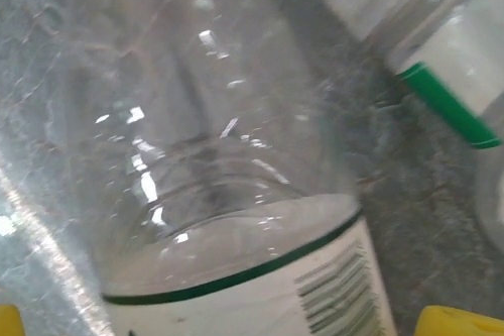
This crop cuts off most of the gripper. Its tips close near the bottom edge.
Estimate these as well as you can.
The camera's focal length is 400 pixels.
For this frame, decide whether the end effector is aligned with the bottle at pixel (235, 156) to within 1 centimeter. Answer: Nope
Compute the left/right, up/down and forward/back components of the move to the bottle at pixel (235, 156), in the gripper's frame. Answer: Right: 5 mm, up: 22 mm, forward: 51 mm
